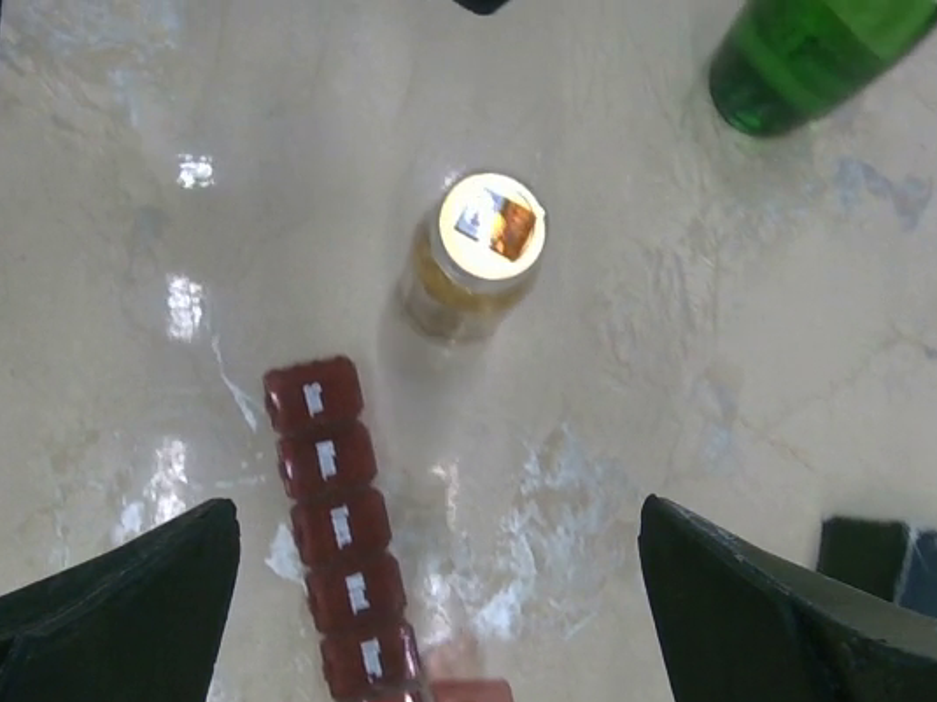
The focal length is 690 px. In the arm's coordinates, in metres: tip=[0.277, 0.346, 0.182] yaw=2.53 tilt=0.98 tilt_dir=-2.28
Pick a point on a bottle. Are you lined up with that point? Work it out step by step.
Bottle: at (790, 60)
Going straight down, the gripper lands at: (390, 507)
Error right in the image ≈ 0.167 m
Error up in the image ≈ 0.193 m
Image right, in the arm's axes = (cos(yaw), sin(yaw)) = (cos(2.53), sin(2.53)) = (-0.819, 0.574)
Image up, in the arm's axes = (-sin(yaw), cos(yaw)) = (-0.574, -0.819)
Move = error right * image right + error up * image up = 0.167 * (-0.819, 0.574) + 0.193 * (-0.574, -0.819) = (-0.248, -0.062) m
New position = tip + move = (0.277, 0.346) + (-0.248, -0.062) = (0.029, 0.284) m
Length of the move = sqrt((-0.248)^2 + (-0.062)^2) = 0.256 m
Lined up (within 0.02 m)? 0.256 >= 0.02, so no
